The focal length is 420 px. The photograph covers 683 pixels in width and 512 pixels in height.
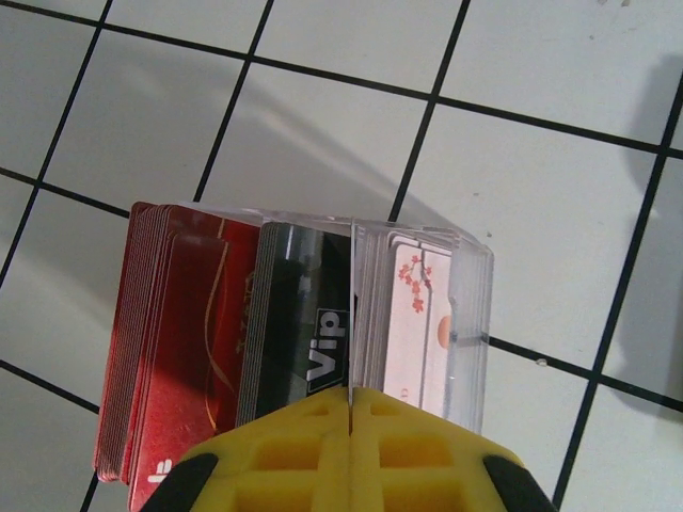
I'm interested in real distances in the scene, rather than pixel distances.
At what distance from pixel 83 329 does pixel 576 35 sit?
282 millimetres

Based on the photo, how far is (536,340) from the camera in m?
0.178

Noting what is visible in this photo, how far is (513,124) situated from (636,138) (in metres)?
0.051

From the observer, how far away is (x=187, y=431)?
13.3 centimetres

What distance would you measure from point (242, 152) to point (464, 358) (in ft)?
0.482

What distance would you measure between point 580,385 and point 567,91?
0.422ft

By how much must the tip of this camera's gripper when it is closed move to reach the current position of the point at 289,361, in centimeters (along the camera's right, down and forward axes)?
(-1.8, 0.1, 5.0)

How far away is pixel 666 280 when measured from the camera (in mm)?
171

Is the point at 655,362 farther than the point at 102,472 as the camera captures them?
Yes

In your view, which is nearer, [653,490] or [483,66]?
[653,490]

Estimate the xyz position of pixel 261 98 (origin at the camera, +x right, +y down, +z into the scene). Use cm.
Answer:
(-4.0, -8.3, 21.8)

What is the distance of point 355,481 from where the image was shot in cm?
6.0

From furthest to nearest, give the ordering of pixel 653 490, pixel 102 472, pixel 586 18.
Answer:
pixel 586 18 > pixel 653 490 > pixel 102 472

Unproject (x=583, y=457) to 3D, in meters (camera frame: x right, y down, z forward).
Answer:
(0.098, 0.080, 0.169)

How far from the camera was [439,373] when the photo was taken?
158mm

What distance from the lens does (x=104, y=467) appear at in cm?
12.6

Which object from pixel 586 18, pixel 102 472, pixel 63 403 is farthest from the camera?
pixel 63 403

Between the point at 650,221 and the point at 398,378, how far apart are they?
12.7 cm

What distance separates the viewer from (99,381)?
217mm

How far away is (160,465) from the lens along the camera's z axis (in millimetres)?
128

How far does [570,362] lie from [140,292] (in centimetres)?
16.7

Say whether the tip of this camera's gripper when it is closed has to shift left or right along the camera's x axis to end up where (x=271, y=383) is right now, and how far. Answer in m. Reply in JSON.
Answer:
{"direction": "left", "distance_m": 0.024}

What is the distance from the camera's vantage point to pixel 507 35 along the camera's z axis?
0.196 m

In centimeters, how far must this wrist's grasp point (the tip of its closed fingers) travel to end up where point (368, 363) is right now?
4.6

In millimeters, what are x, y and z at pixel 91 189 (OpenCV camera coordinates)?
(-138, -38, 232)

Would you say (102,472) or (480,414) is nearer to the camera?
(102,472)

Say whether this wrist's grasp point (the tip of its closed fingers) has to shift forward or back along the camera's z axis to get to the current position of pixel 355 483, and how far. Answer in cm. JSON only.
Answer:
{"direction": "back", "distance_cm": 3.4}
